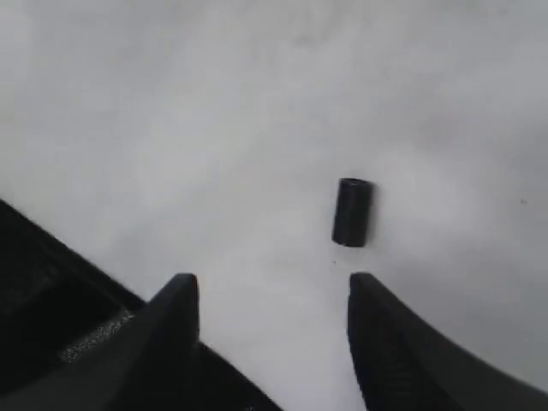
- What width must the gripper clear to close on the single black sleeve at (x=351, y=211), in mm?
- It's about 22 mm across.
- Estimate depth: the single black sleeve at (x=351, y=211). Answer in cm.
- Its depth is about 22.3 cm.
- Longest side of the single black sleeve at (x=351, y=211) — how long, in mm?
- Around 37 mm, longest side.
